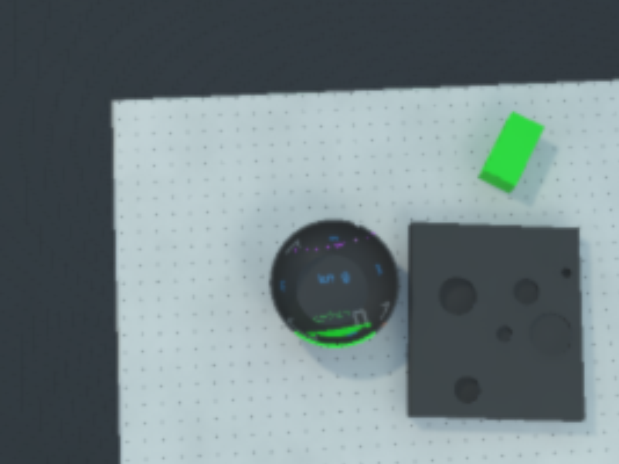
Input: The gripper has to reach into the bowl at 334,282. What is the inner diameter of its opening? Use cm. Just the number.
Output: 9
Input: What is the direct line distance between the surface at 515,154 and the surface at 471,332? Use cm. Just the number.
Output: 14
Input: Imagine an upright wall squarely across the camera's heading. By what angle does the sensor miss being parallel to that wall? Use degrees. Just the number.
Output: 76
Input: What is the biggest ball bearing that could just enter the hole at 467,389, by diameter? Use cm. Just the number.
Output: 2
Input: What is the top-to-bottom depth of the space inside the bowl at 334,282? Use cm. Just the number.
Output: 3
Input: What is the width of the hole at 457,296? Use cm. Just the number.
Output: 3
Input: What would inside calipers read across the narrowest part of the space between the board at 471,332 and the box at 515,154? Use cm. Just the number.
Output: 3
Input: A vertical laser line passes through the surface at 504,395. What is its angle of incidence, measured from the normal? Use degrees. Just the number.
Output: 0
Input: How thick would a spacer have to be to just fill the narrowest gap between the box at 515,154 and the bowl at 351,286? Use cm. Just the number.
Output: 9
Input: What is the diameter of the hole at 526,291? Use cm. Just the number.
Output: 2
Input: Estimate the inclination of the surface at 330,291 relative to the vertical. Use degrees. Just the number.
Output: 90
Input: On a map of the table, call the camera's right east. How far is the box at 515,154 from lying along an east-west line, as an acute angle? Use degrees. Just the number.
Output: 63
